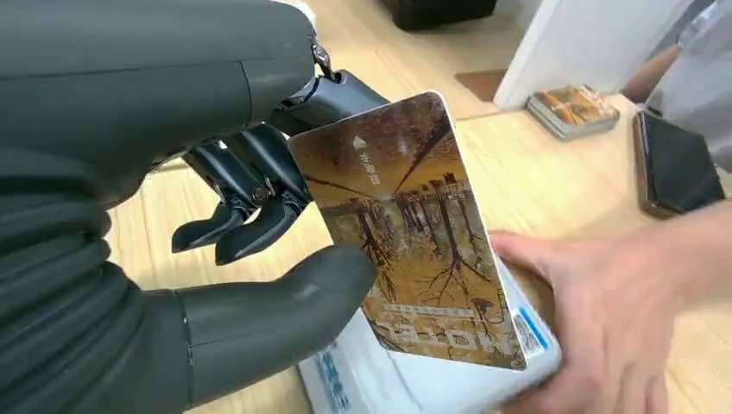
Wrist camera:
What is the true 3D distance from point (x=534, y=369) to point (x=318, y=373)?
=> 9.6 cm
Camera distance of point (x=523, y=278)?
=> 22.2 cm
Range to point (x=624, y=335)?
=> 17.3 cm
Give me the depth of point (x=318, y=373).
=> 15.5 cm
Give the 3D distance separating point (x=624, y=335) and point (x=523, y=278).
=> 6.0 cm
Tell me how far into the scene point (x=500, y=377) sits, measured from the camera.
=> 16.2 cm
